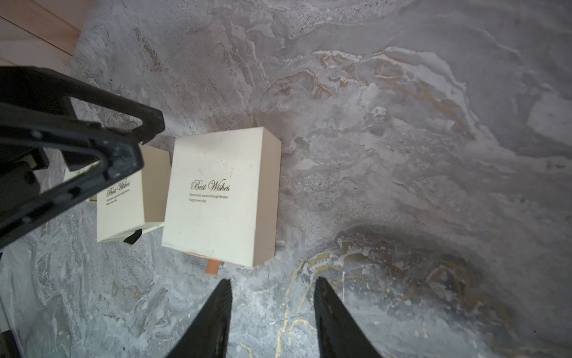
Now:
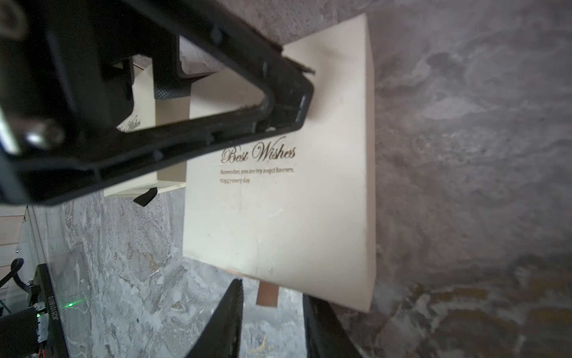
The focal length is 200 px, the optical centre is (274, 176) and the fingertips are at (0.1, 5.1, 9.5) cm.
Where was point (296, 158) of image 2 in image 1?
[230, 191]
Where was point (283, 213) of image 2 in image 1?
[221, 220]
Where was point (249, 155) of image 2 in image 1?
[206, 186]
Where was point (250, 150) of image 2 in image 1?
[207, 183]
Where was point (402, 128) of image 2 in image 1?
[287, 175]
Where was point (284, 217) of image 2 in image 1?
[221, 222]
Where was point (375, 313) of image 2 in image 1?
[285, 281]
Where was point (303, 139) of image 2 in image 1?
[233, 181]
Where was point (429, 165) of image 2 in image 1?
[300, 193]
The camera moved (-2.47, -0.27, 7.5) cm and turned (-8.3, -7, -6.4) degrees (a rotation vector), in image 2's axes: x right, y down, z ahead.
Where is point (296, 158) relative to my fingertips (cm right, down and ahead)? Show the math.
In image 1: (230, 191)
Lens distortion: small
With the camera's turn undone = (230, 191) rotated by (8.3, 7, 6.4) degrees = (255, 158)
Shift in x = 255 - 296 = -41 px
Pixels from centre = 255 - 274 = -19 px
Depth = (focal length * move right - pixels from centre * move ahead) / shift = (200 * (-2.47) - (-19) * 7.5) / (-41) = (-494 - (-142.5)) / (-41) = -351.5 / (-41) = 8.6 cm
Right of the camera = (x - centre x) * depth / focal length = (296 - 274) * 8.6 / 200 = 0.9 cm
Down from the camera = (y - centre y) * depth / focal length = (158 - 176) * 8.6 / 200 = -0.8 cm
From the fingertips = (right, down, depth) - fingertips = (0.9, -0.8, 8.6) - (0.1, 5.1, 9.5) = (0.8, -5.9, -0.9) cm
Between the fingers? no
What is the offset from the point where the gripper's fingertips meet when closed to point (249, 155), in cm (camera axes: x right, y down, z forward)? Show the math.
In image 1: (206, 186)
Lens distortion: small, but non-square pixels can throw off triangulation
Estimated depth: about 9.5 cm
Right of the camera = (x - centre x) * depth / focal length = (249 - 274) * 9.5 / 200 = -1.2 cm
Down from the camera = (y - centre y) * depth / focal length = (155 - 176) * 9.5 / 200 = -1.0 cm
From the fingertips = (right, down, depth) - fingertips = (-1.2, -1.0, 9.5) - (0.1, 5.1, 9.5) = (-1.3, -6.1, 0.0) cm
Between the fingers? no
